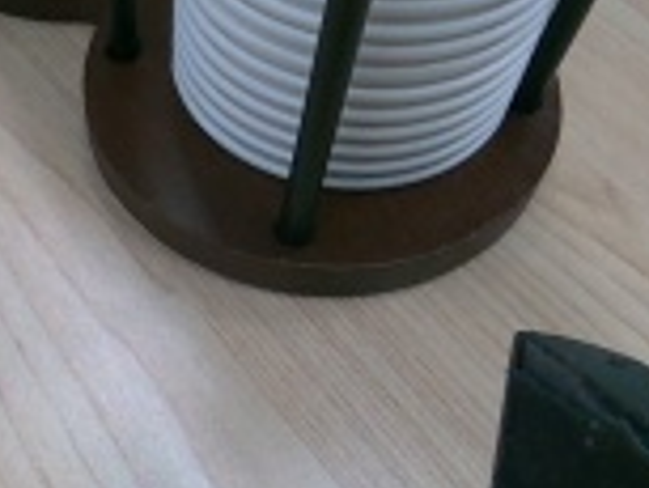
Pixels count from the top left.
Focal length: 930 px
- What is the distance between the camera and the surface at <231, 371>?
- 18.7 cm
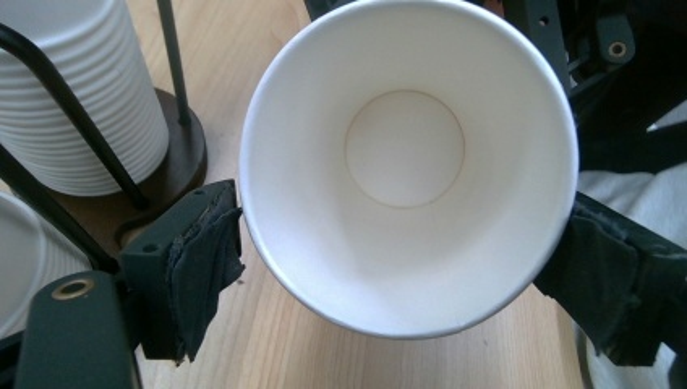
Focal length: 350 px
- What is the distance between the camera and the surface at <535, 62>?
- 7.5 cm
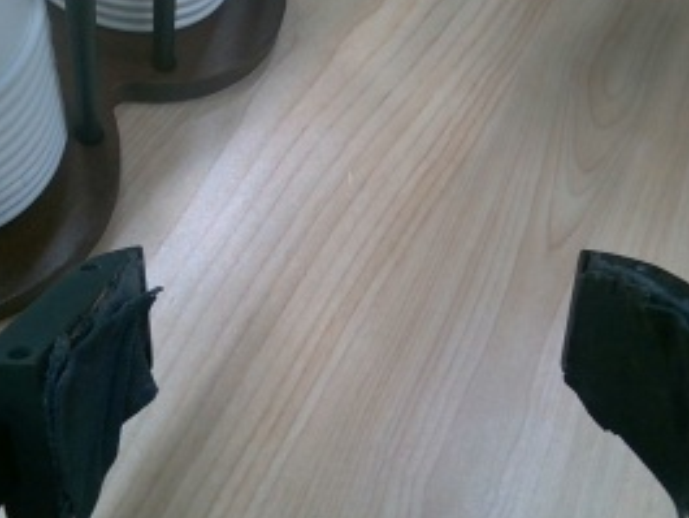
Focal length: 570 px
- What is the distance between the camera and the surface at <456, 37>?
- 25.7 cm
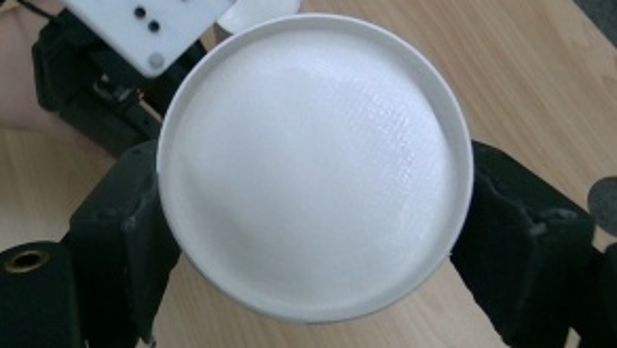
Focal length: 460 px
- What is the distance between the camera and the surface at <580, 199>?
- 37.6 cm
